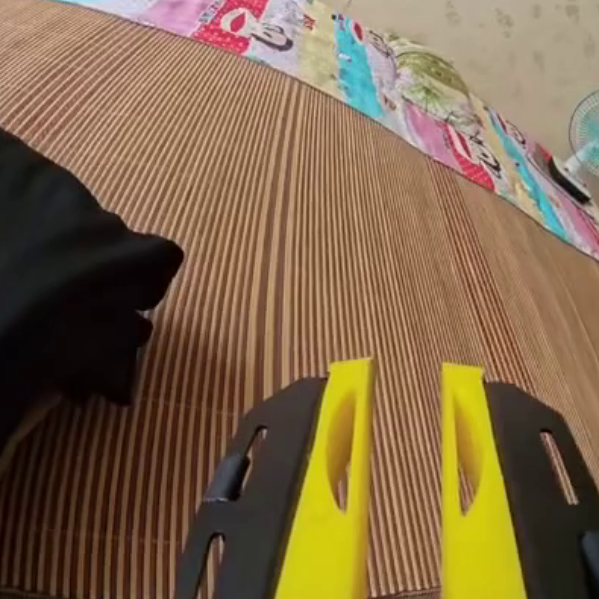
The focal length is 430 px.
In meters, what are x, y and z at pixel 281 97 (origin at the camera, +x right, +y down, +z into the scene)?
(-0.047, -0.362, 0.746)

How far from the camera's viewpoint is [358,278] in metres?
0.518

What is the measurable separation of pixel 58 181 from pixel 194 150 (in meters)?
0.291

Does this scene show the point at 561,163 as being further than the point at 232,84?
Yes

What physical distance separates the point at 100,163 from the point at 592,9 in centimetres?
177.4

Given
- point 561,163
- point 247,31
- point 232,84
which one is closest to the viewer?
point 232,84

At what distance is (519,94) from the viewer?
150.7cm

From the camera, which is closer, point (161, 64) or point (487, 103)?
point (161, 64)

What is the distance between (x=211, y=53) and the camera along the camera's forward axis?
75.5 centimetres

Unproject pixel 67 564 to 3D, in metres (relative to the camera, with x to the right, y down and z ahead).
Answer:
(-0.155, 0.151, 0.217)

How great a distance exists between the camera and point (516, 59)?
1411mm

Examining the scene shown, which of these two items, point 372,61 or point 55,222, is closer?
point 55,222

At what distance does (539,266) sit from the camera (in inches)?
33.17

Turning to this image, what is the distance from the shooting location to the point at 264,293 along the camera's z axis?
1.420ft

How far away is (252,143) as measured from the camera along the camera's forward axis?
1.994ft

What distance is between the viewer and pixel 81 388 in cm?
24.3

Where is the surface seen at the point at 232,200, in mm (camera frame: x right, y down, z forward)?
(-80, -115, 505)

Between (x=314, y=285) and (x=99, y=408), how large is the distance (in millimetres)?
260

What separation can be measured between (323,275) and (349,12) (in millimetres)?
1337

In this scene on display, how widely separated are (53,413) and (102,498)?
70mm

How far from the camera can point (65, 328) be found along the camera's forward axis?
0.215 m

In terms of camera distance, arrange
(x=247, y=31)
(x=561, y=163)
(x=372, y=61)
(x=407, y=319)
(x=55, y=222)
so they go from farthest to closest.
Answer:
(x=561, y=163) > (x=372, y=61) > (x=247, y=31) > (x=407, y=319) > (x=55, y=222)

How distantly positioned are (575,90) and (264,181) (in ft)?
5.367
